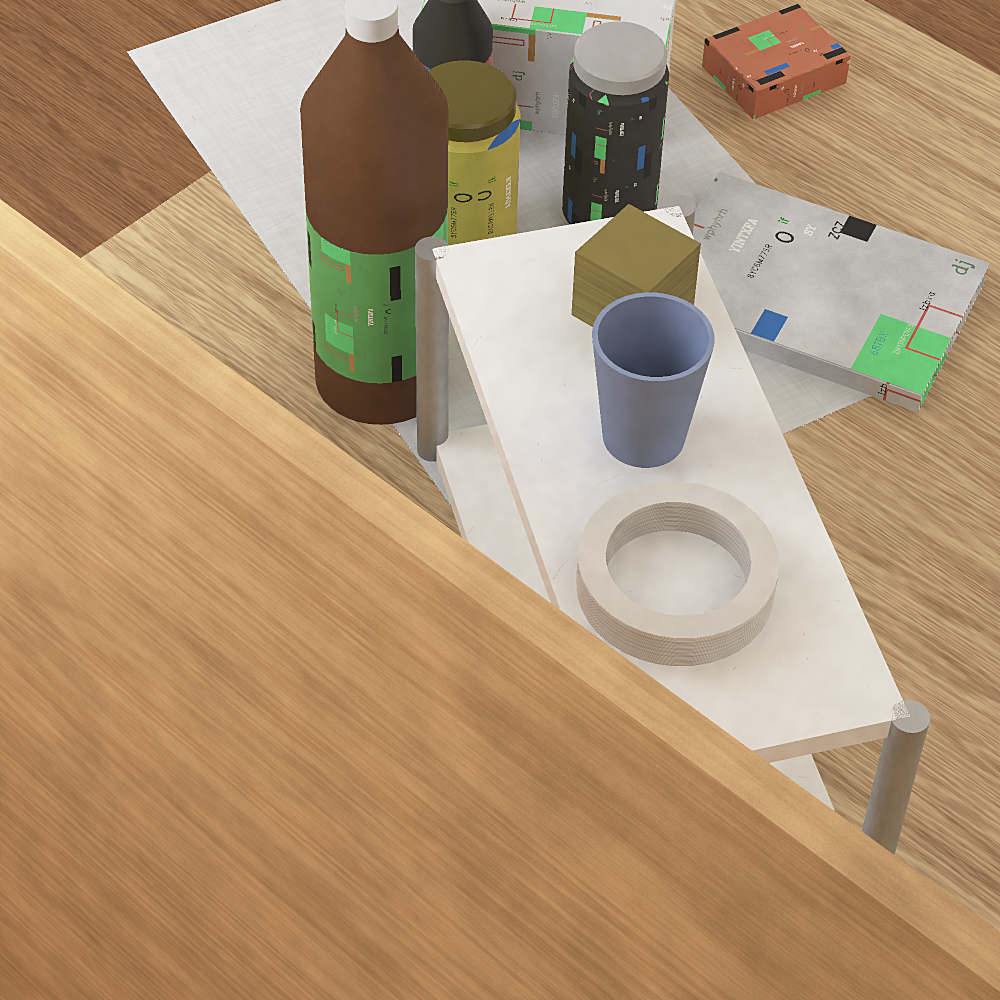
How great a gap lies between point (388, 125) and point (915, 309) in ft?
1.41

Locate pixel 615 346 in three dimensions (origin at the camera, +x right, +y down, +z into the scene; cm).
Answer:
(6.3, -8.4, 134.7)

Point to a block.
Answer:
(632, 263)

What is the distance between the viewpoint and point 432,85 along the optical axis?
4.785 ft

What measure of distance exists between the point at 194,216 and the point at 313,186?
0.914ft

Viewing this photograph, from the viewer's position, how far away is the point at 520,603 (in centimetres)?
100.5

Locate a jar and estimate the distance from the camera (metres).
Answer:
[614,121], 1.643 metres

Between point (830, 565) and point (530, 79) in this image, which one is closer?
point (830, 565)

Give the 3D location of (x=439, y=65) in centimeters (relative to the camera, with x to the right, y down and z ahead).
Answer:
(-4.0, -28.6, 163.0)

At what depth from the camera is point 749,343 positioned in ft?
5.46

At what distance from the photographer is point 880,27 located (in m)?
1.89

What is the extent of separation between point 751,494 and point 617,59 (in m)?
0.41

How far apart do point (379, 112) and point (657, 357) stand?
226mm

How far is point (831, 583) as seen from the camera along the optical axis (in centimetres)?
131.2

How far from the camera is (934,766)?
145.7 cm

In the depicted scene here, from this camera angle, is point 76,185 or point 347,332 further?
point 76,185

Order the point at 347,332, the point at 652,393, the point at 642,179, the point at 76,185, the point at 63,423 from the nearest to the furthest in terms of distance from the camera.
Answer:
the point at 63,423
the point at 652,393
the point at 347,332
the point at 642,179
the point at 76,185

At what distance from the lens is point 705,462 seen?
1.36 m

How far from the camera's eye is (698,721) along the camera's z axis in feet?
3.18
